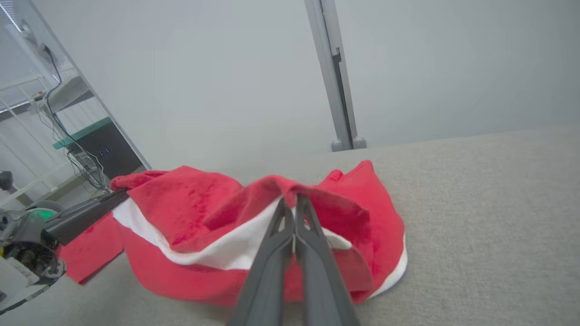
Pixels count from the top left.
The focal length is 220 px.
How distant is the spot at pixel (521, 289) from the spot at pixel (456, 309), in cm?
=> approx. 5.0 cm
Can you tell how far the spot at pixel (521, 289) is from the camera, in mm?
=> approx. 154 mm
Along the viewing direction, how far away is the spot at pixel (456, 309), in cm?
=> approx. 15.8 cm
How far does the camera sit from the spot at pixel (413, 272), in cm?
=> approx. 18.9 cm
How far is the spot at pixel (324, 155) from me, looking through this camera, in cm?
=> approx. 42.3 cm
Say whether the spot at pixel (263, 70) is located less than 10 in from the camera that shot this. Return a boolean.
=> false
